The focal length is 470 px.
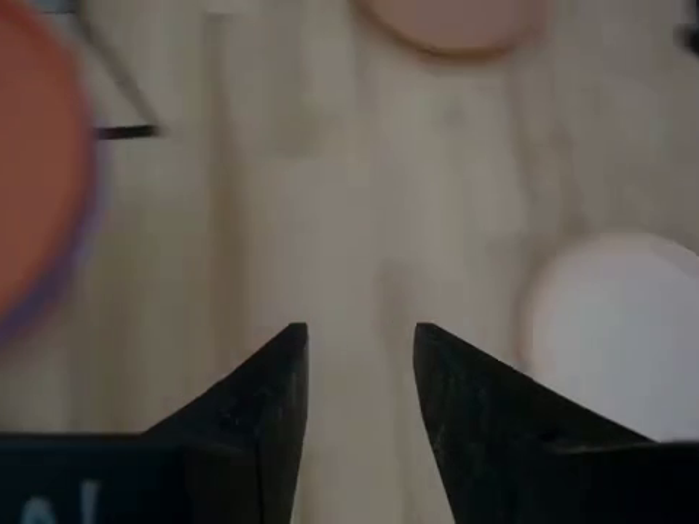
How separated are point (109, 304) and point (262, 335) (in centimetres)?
12.8

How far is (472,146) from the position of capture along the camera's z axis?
1.414 feet

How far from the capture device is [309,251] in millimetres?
396

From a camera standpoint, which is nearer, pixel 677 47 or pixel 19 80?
pixel 19 80

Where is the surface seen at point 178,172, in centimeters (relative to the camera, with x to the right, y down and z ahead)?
(-14.9, -7.8, 40.3)

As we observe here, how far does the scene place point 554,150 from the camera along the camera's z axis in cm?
43.7

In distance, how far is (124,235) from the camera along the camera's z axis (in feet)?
1.271

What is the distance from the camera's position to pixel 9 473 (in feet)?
0.108

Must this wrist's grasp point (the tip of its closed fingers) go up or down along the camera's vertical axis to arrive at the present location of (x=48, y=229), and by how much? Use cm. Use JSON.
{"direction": "up", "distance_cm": 3.6}

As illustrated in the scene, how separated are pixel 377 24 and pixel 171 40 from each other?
0.640 feet

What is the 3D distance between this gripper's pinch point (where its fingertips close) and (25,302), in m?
0.181

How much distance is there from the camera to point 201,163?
16.00 inches

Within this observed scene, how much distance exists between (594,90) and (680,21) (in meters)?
0.124

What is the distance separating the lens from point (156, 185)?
1.310ft

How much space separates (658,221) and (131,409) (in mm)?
472

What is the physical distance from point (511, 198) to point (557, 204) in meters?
0.040

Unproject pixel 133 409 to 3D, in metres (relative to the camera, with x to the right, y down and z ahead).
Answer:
(-0.169, 0.115, 0.356)

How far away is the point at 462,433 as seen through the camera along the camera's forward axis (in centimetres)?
8.1

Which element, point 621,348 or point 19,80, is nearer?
point 19,80

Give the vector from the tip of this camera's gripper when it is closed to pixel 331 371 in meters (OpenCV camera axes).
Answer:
(-0.020, 0.068, 0.266)

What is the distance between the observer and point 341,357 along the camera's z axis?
14.91 inches

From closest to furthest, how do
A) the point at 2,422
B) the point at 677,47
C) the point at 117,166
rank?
1. the point at 2,422
2. the point at 117,166
3. the point at 677,47

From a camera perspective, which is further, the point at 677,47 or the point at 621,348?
the point at 677,47

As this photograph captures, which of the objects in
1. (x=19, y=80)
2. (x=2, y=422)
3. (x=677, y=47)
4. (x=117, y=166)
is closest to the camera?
(x=19, y=80)

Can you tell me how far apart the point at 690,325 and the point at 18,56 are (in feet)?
1.676

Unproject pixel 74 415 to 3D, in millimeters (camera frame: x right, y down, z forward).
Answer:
(-214, 119, 353)

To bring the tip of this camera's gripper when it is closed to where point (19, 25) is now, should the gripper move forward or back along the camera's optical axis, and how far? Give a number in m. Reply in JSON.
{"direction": "forward", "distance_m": 0.121}
